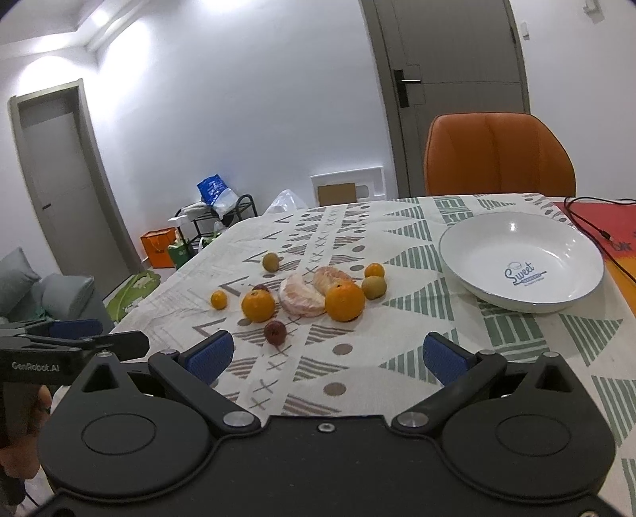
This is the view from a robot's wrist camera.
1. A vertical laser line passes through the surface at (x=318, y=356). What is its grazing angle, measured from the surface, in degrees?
90
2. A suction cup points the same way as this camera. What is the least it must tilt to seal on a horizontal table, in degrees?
62
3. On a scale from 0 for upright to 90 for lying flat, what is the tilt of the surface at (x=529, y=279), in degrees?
89
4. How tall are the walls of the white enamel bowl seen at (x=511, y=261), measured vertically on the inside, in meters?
0.033
